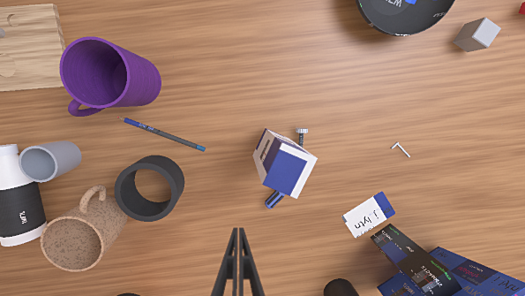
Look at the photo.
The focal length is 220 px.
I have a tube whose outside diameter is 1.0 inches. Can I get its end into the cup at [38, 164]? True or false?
true
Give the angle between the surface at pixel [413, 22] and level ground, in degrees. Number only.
34
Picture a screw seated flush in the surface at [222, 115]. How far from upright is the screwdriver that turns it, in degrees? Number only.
0
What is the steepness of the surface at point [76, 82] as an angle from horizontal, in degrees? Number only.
90
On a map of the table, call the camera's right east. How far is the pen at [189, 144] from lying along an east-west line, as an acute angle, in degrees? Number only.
23
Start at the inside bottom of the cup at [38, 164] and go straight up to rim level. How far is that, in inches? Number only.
1.8
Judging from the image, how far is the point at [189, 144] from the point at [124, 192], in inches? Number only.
4.8
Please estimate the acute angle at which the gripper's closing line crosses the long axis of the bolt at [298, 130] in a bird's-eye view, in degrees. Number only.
89
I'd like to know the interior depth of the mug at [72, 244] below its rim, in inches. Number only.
3.1
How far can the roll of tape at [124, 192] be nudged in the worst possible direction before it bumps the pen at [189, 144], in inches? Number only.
1.3
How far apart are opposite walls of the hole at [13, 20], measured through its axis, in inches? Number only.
0.7
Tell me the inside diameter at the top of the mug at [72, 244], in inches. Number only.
3.1
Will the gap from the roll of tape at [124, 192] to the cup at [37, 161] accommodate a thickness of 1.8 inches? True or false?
true
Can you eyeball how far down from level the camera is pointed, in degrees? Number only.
76
